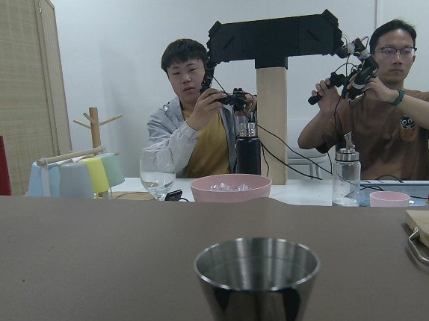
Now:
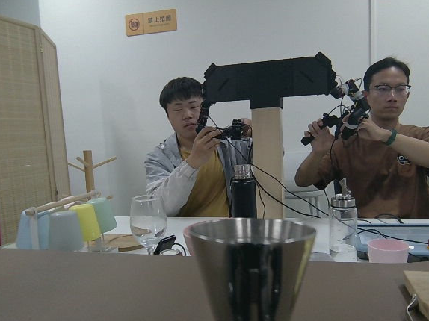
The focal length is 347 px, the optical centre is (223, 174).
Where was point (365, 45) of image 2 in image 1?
[371, 8]
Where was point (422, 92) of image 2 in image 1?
[427, 57]
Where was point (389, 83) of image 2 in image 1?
[394, 46]
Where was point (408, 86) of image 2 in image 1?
[414, 48]
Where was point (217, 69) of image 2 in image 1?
[222, 28]
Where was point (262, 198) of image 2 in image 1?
[266, 158]
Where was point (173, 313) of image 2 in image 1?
[187, 244]
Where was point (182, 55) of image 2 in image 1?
[184, 18]
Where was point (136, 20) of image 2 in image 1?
out of view
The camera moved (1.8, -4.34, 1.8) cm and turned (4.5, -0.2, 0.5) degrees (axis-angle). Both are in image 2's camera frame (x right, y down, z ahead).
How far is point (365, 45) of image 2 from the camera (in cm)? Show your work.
Match in image 1: (371, 8)
Lens distortion: small
Without the rotation = (371, 8) rotated by (-4.5, 0.2, -0.5) degrees = (366, 39)
Shift in y = 39 − 45 = -6 px, too small to triangulate
Estimated depth ≈ 229.0 cm
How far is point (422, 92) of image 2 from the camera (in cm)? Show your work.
Match in image 1: (427, 57)
Lens distortion: small
Without the rotation = (427, 57) rotated by (-4.5, 0.2, -0.5) degrees = (423, 85)
Shift in y = 85 − 92 = -7 px, too small to triangulate
Estimated depth ≈ 223.7 cm
